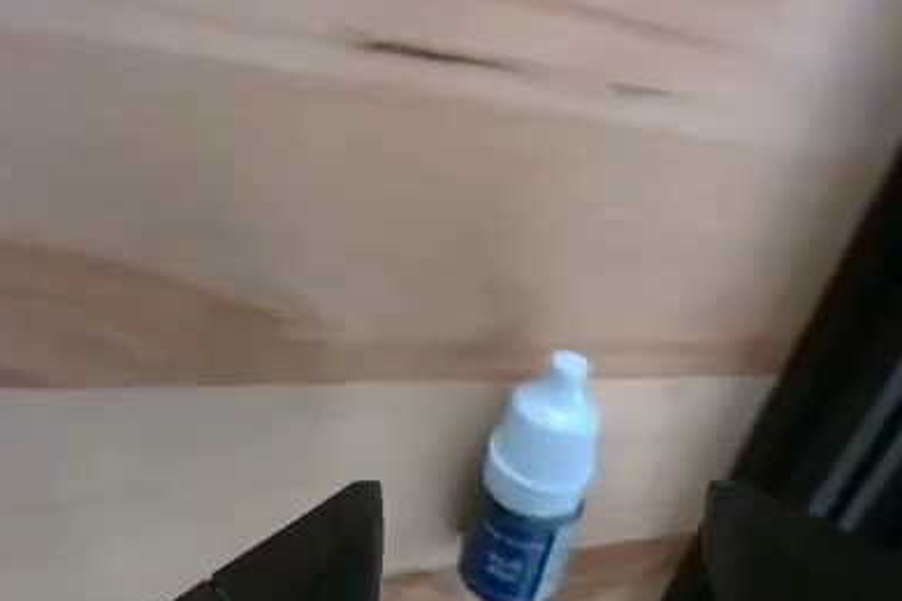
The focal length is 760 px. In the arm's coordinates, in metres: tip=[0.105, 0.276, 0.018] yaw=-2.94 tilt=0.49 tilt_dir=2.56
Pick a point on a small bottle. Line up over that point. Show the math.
Small bottle: at (543, 442)
Spot straight below the gripper: (520, 450)
Error right in the image: about 0.004 m
Error up in the image: about 0.001 m
Image right, in the arm's axes = (cos(yaw), sin(yaw)) = (cos(-2.94), sin(-2.94)) = (-0.980, -0.200)
Image up, in the arm's axes = (-sin(yaw), cos(yaw)) = (0.200, -0.980)
Move = error right * image right + error up * image up = 0.004 * (-0.980, -0.200) + 0.001 * (0.200, -0.980) = (-0.004, -0.002) m
Target = tip + move = (0.105, 0.276) + (-0.004, -0.002) = (0.101, 0.274) m
Length of the move = sqrt((-0.004)^2 + (-0.002)^2) = 0.004 m
Already lined up (within 0.02 m)? 0.004 < 0.02, so yes
